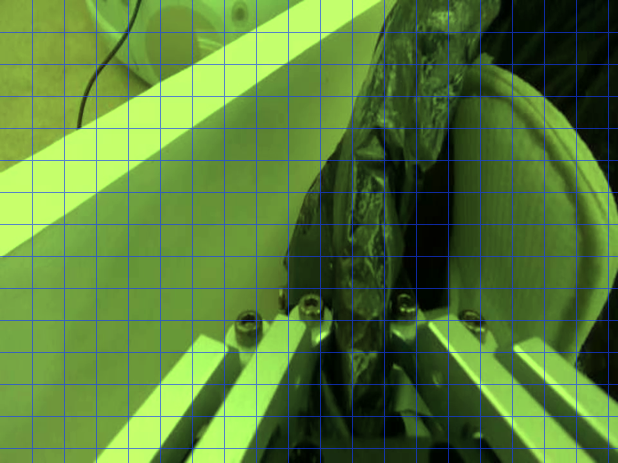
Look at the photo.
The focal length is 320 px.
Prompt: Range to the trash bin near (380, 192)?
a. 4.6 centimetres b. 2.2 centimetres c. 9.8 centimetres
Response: c. 9.8 centimetres

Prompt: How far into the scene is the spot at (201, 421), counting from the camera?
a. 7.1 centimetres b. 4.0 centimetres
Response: a. 7.1 centimetres

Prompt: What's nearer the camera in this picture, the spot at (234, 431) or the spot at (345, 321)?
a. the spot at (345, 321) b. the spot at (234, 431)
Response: b. the spot at (234, 431)

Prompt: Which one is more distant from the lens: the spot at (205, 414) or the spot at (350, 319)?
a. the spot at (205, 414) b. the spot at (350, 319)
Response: b. the spot at (350, 319)

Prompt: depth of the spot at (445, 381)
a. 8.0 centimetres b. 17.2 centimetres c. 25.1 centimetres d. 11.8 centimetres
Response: a. 8.0 centimetres

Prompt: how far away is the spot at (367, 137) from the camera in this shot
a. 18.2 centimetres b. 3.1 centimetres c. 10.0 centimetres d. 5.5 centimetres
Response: c. 10.0 centimetres

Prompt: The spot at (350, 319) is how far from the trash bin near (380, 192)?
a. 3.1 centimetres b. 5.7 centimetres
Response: a. 3.1 centimetres

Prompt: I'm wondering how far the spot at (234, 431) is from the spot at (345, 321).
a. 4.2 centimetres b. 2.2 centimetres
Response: a. 4.2 centimetres

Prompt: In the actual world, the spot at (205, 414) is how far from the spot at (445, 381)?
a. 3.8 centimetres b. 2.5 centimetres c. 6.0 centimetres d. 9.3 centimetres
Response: c. 6.0 centimetres

